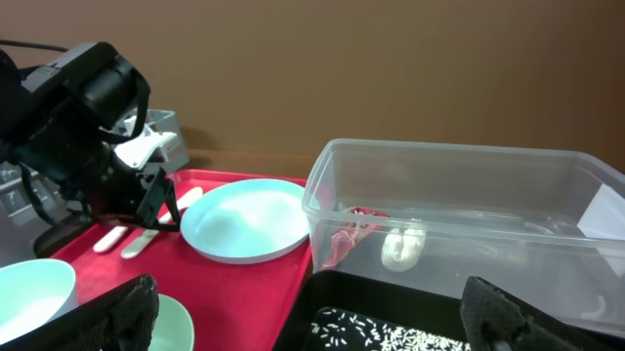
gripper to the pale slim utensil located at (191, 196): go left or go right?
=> Left.
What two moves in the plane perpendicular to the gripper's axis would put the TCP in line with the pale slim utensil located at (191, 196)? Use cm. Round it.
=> 18 cm to the left, 16 cm down.
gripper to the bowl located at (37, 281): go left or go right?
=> Left.
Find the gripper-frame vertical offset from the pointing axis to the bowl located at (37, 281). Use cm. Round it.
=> 16 cm down.
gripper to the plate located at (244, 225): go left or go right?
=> Left.
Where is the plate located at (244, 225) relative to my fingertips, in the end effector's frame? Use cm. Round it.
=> 9 cm to the left, 17 cm down, 29 cm forward.
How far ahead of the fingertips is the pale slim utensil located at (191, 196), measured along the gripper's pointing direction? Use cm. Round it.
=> 36 cm.
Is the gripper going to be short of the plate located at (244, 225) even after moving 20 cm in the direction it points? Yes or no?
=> Yes.
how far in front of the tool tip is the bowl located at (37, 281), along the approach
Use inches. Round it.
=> 7 in.
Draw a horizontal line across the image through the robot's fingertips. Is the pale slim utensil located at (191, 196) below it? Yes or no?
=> No.
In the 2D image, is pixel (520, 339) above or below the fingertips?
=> Below.
